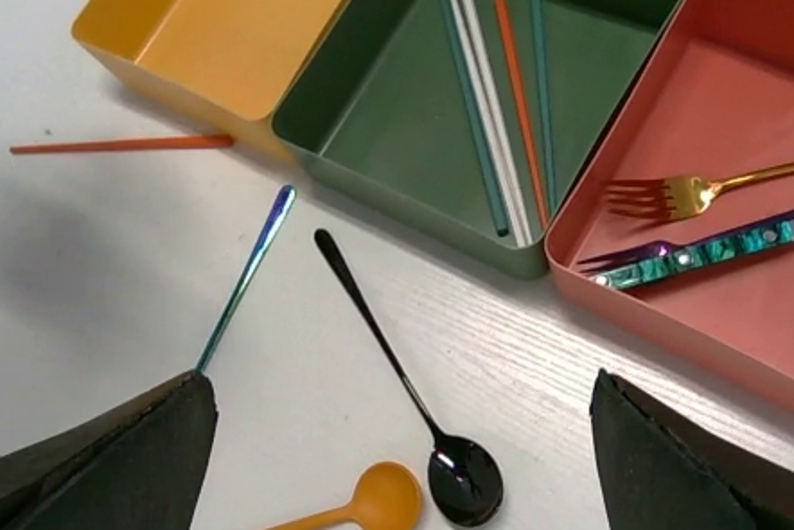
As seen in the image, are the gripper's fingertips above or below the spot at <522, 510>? above
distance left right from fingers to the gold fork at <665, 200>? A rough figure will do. 14 centimeters right
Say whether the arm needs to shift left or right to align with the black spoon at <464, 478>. right
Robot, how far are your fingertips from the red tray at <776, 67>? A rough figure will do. 38 centimeters
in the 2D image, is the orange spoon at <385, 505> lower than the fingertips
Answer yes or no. yes
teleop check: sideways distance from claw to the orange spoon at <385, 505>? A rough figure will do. 2 centimeters left
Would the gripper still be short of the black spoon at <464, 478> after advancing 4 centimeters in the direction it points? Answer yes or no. yes
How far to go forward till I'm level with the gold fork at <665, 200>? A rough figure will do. 22 centimeters
